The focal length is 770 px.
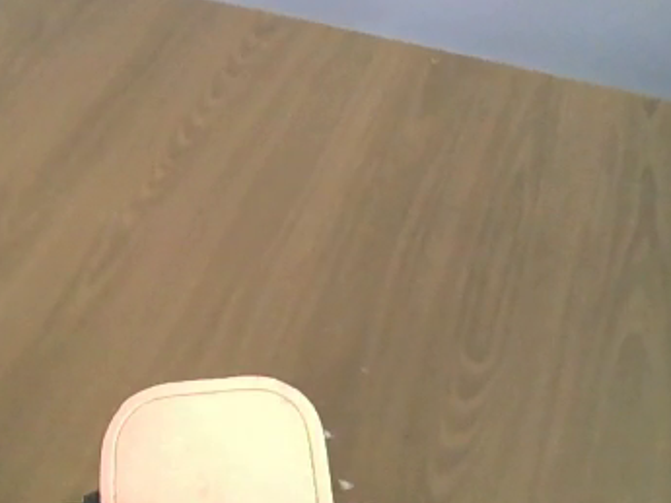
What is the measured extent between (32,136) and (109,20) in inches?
5.70

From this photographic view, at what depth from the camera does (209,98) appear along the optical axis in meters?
0.53

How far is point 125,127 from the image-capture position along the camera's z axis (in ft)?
1.63

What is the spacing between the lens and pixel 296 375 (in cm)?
38.2

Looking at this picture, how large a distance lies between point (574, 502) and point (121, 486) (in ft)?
1.02

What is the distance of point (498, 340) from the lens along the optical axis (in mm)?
410

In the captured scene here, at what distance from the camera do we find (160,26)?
22.78 inches

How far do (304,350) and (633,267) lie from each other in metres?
0.20

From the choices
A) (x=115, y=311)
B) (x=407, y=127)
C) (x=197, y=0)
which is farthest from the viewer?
(x=197, y=0)

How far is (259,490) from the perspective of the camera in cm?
8.8

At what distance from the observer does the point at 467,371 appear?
0.40 meters

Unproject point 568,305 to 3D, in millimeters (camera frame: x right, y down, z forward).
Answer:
(124, 30, 432)

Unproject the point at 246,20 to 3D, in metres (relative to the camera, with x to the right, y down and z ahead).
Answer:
(-0.070, -0.179, 0.594)

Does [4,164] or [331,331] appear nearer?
[331,331]

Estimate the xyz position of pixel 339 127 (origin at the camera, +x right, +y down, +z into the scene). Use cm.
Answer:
(0.1, -8.2, 51.5)

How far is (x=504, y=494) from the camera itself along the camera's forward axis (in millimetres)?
353

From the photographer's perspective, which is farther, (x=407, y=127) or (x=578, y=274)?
(x=407, y=127)

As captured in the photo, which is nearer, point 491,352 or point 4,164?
point 491,352

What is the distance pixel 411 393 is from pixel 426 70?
27.3 cm

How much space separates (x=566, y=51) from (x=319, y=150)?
0.731ft

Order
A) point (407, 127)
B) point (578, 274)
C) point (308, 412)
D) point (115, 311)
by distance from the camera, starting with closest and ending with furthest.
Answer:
point (308, 412), point (115, 311), point (578, 274), point (407, 127)

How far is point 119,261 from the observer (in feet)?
1.38

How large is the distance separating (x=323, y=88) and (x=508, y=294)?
20.4 centimetres
